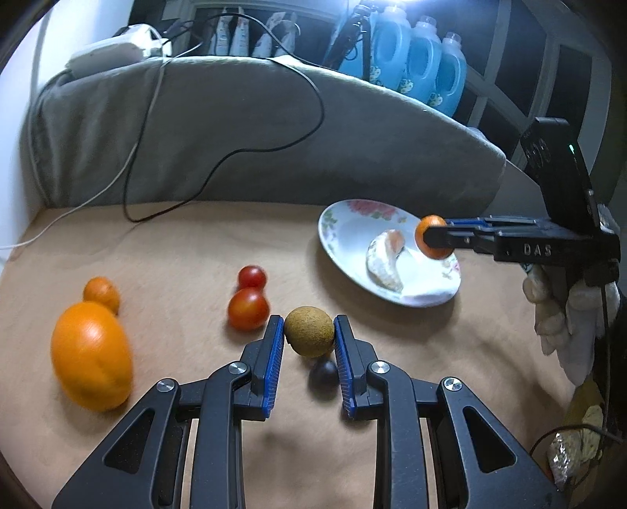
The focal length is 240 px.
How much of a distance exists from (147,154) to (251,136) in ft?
0.45

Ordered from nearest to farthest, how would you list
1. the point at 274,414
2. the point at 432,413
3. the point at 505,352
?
the point at 432,413
the point at 274,414
the point at 505,352

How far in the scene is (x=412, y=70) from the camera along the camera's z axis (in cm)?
42.5

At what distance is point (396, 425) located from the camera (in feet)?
0.17

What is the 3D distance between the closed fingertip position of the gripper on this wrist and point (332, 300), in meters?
0.09

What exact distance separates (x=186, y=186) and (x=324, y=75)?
0.725ft

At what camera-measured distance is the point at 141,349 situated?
5.46 inches

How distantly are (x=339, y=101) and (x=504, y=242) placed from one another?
23.8 cm

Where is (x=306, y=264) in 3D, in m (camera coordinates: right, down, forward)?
(-0.003, 0.005, 0.247)

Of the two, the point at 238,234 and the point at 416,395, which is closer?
the point at 416,395

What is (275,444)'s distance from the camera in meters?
0.12

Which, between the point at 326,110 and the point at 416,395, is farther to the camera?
the point at 326,110

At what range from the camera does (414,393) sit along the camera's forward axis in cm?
6.4

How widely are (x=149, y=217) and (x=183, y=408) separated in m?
0.26

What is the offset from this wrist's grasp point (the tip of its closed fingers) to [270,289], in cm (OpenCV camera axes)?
(-3.4, -0.9, 8.3)

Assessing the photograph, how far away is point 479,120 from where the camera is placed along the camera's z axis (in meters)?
0.97

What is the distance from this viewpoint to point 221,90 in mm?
204

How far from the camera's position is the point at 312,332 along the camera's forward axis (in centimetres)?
10.7

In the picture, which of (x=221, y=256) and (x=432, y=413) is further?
(x=221, y=256)

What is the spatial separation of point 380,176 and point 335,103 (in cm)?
13.1

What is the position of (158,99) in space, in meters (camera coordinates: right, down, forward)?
(-0.171, -0.183, 0.186)

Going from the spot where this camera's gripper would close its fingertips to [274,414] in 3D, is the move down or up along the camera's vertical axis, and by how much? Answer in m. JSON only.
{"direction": "down", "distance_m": 0.066}

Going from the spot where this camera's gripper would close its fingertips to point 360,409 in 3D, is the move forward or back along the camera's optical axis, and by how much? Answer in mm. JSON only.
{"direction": "back", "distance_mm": 65}

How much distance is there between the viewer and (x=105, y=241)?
19.9 cm

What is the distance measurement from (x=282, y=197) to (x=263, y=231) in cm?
7.6

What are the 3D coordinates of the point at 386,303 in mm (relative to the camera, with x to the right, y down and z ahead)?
(77, 43, 229)

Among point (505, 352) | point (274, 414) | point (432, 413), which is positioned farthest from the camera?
point (505, 352)
